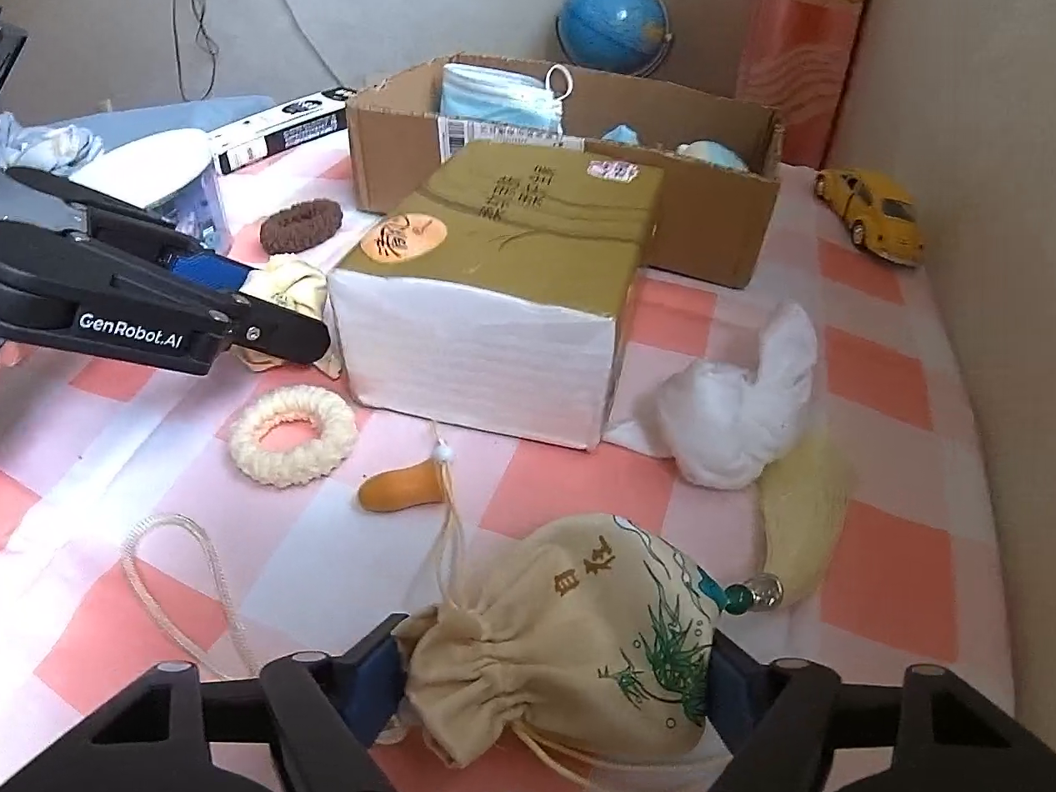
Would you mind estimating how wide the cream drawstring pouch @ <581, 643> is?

6.5 cm.

